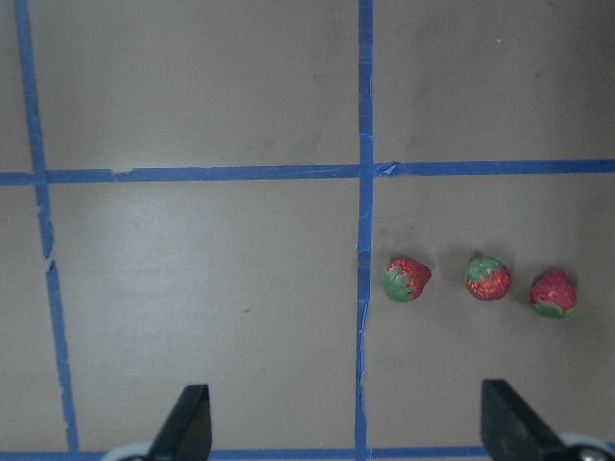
To center the berries at (x=488, y=279) on the gripper's axis, what sideways and vertical motion is required?
[A] 11.4 cm to the left, 0.7 cm up
[B] 11.4 cm to the right, 0.7 cm up
Answer: B
Compute the distance along the gripper's forward axis from the finger tips to the berries at (x=488, y=279).
[A] 8.1 cm
[B] 11.4 cm
[C] 16.1 cm
Answer: C
